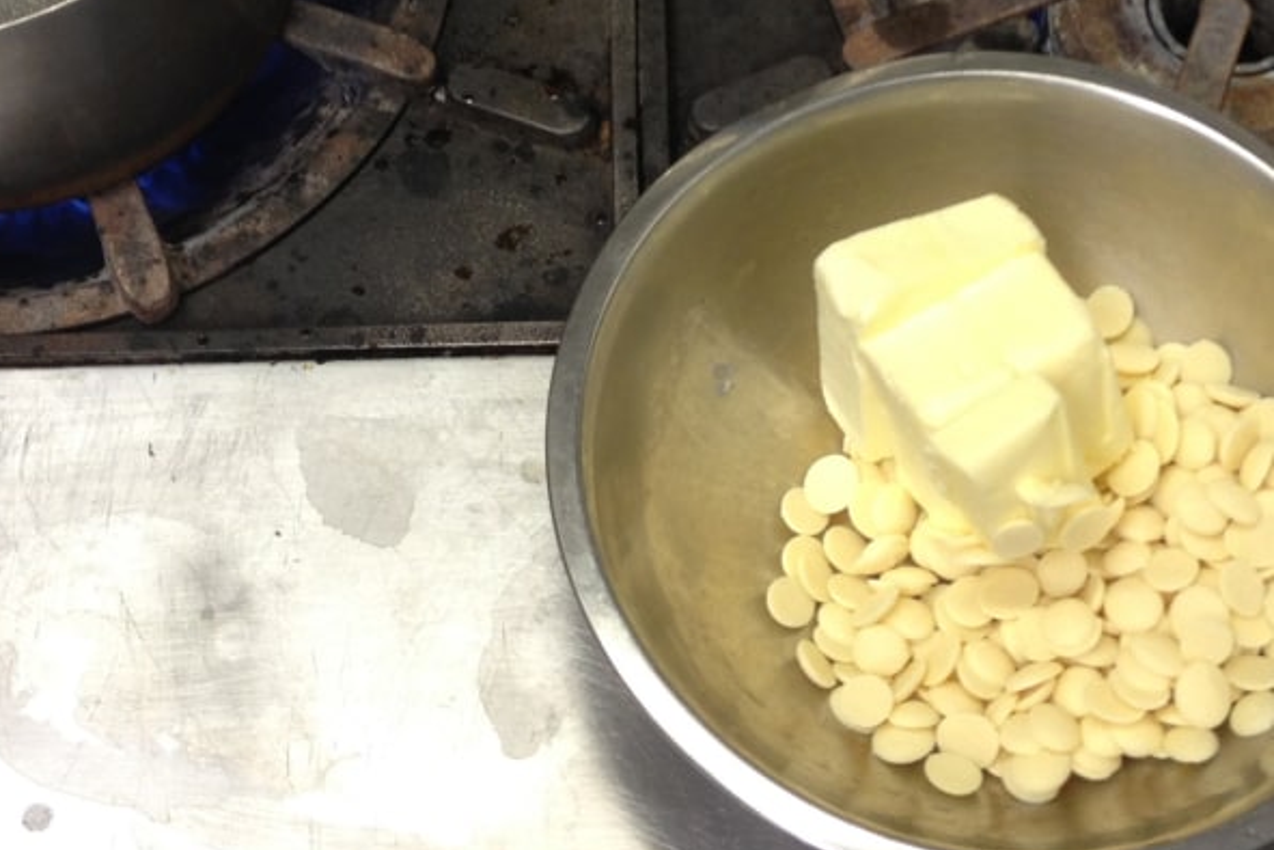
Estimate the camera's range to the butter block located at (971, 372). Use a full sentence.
The picture puts the butter block located at (971, 372) at a depth of 70.3 centimetres.

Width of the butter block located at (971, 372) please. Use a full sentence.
The butter block located at (971, 372) measures 7.5 centimetres across.

